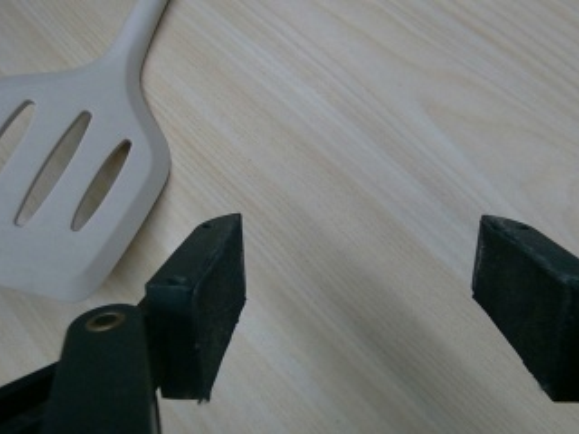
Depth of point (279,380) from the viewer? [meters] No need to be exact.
0.16 meters
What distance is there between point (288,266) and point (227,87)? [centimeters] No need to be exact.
9 centimeters
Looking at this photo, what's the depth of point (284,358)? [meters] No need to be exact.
0.16 meters
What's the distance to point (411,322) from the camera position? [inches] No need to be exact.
6 inches
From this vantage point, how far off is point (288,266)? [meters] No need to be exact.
0.17 meters
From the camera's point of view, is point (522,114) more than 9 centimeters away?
yep
